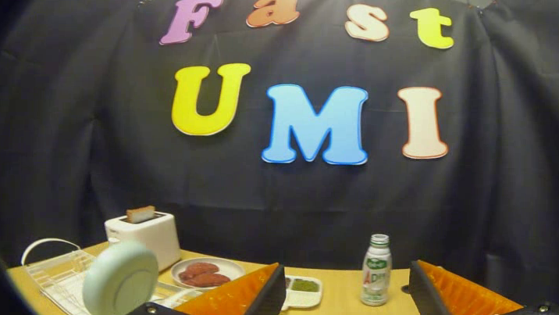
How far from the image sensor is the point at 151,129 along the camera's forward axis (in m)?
0.974

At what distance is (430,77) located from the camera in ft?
2.661

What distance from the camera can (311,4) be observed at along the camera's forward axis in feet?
3.071

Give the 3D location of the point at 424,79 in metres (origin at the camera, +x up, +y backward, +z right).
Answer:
(0.353, -0.816, 0.527)

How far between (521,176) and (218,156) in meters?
1.078

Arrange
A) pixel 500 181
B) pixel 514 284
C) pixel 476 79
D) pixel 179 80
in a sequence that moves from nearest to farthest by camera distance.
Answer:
pixel 514 284
pixel 500 181
pixel 476 79
pixel 179 80

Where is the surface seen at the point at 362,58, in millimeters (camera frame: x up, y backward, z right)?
(439, -871, 292)

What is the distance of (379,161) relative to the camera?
2.679 feet

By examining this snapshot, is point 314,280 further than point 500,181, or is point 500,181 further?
point 500,181

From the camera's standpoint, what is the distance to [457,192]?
28.55 inches

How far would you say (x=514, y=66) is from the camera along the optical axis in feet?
2.067

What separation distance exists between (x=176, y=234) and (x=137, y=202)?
0.363 metres

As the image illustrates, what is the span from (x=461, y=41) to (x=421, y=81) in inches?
13.55

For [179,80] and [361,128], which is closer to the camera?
[361,128]

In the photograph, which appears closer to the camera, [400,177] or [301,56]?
[400,177]

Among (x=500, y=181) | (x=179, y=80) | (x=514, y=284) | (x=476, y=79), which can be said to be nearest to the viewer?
(x=514, y=284)

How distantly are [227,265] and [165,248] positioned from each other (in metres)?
0.193

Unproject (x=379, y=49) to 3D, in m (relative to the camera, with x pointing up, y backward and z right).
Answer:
(0.492, -0.864, 0.358)

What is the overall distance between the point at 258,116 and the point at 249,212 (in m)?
0.385

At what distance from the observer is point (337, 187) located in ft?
2.743

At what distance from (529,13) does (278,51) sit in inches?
42.96

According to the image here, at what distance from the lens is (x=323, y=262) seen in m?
0.813

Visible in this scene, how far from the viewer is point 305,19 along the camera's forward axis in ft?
3.048
